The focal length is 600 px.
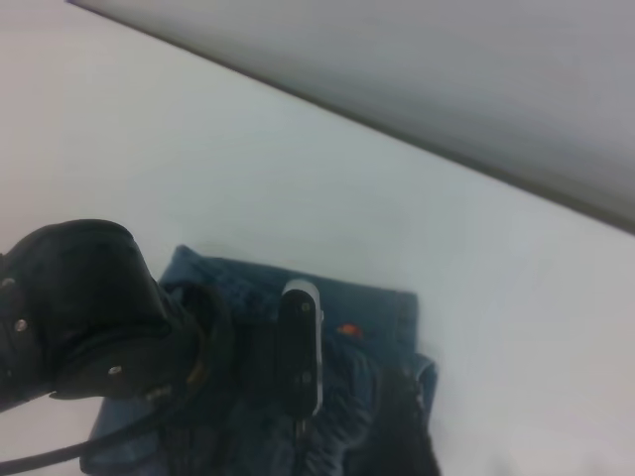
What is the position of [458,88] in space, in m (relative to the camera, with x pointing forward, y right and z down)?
(0.557, 0.135, -0.142)

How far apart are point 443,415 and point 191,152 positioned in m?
0.360

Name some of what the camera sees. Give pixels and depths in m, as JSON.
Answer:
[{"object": "pants", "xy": [367, 337], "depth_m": 0.497}]

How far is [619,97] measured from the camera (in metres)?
0.463

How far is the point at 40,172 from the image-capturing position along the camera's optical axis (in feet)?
2.179

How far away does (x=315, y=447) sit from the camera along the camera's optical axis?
459mm

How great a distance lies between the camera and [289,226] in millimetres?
565

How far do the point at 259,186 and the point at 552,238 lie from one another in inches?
10.65

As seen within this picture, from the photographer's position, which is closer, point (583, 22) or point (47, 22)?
point (583, 22)

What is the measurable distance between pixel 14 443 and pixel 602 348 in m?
0.497

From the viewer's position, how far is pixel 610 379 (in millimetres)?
447

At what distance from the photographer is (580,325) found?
0.469 m

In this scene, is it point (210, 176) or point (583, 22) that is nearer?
point (583, 22)

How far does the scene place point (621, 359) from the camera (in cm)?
45.2

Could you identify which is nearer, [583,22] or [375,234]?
[583,22]

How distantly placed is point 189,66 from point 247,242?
0.803ft

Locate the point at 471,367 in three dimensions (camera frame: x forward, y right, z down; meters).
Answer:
(0.473, 0.124, 0.097)

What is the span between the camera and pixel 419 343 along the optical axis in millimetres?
491
